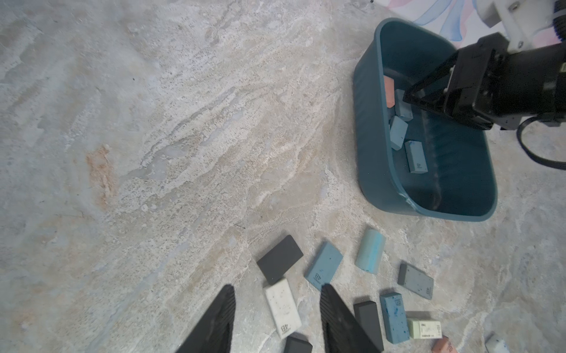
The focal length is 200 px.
### Is the pointing axis of your fingers within 5 cm of the white eraser near [283, 306]?
a. No
b. Yes
a. No

### how far is the black eraser near [280, 259] off the gripper centerline, left or right?
0.2 cm right

### Tell me how much farther the gripper must advance to line up with the white eraser near [283, 306].
a. 5.7 cm
b. 11.7 cm
a. 5.7 cm

